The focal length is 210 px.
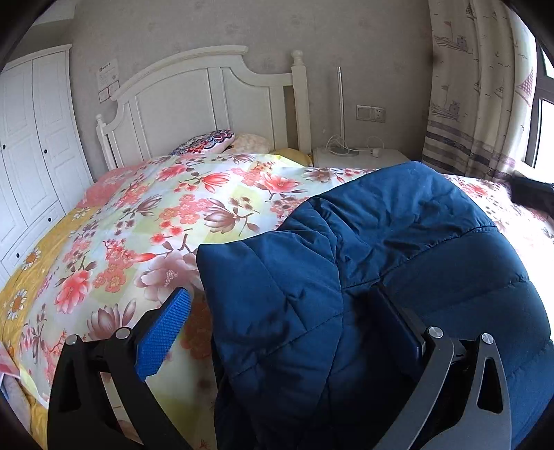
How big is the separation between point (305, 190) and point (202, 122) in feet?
3.242

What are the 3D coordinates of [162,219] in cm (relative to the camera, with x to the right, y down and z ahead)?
(-16.5, -1.3, 27.0)

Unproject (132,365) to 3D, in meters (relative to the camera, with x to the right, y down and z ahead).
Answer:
(-0.049, 0.046, 0.048)

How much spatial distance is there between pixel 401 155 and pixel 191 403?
4.093 ft

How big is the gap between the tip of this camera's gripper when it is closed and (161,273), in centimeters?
15.0

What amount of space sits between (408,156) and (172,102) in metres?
1.455

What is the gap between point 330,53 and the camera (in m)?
0.799

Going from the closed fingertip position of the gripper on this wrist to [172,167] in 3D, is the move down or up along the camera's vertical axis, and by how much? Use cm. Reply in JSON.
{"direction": "up", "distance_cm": 17.2}

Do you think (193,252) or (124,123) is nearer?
(193,252)

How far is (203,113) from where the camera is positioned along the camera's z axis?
1.035 metres

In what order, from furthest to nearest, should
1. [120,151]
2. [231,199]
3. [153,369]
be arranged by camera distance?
[120,151] → [231,199] → [153,369]

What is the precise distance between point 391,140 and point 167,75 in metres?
1.370

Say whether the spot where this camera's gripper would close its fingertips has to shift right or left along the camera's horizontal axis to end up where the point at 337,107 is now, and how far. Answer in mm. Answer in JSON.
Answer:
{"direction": "right", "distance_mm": 313}

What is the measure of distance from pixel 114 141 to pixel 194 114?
771 mm

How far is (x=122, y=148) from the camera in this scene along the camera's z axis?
1196 mm

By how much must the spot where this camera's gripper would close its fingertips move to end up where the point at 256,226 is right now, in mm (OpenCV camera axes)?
(-32, -38, 182)

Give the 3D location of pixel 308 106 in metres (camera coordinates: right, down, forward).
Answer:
(0.155, -0.634, 0.968)

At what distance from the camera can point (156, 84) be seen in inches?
36.06

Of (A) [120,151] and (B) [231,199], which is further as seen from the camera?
(A) [120,151]

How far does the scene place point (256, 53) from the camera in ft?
2.752

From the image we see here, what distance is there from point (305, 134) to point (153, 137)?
0.978 m

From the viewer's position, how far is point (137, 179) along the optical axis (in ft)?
1.375

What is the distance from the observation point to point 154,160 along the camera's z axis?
50.0 centimetres

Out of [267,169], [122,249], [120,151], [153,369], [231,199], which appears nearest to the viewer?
[153,369]

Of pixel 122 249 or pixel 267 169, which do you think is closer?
pixel 122 249

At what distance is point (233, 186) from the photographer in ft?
1.199

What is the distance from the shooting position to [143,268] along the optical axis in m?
0.205
